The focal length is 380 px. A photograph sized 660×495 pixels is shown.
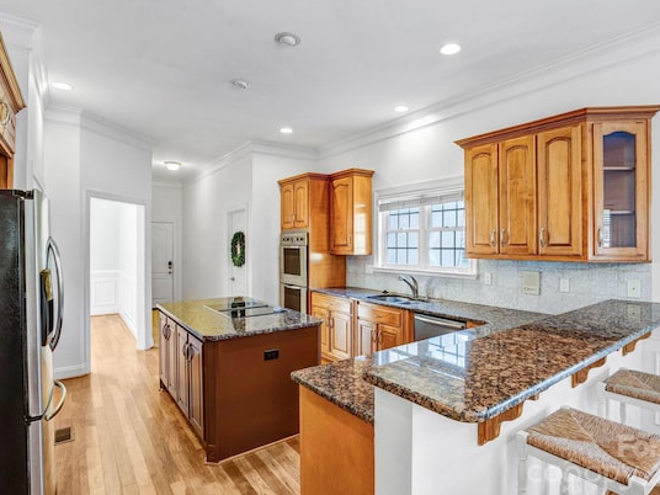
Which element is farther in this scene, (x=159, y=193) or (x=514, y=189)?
(x=159, y=193)

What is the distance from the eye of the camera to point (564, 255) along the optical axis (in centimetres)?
252

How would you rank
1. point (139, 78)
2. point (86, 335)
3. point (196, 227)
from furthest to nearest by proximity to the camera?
1. point (196, 227)
2. point (86, 335)
3. point (139, 78)

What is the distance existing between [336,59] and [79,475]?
10.9ft

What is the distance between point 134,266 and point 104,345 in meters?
1.17

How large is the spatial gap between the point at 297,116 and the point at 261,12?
187 centimetres

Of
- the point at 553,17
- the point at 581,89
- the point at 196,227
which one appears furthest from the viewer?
the point at 196,227

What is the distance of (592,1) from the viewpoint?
85.0 inches

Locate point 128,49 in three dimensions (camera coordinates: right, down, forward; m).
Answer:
(-1.47, -1.45, 2.89)

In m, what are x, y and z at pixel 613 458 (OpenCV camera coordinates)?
(0.92, 0.68, 1.19)

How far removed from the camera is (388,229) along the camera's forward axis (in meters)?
4.57

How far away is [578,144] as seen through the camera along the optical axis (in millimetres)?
2451

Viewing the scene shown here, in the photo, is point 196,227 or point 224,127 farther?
point 196,227

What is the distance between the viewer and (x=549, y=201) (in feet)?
8.54

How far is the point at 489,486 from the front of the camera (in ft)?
4.31

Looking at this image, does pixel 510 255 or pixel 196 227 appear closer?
pixel 510 255

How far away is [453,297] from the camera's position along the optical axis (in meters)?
3.72

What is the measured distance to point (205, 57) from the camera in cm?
296

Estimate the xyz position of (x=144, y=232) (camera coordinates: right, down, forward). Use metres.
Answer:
(-2.46, -0.21, 5.27)

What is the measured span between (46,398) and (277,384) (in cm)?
133

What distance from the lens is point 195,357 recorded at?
2.72 m

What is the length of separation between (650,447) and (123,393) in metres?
4.06

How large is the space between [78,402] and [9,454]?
2.28 meters
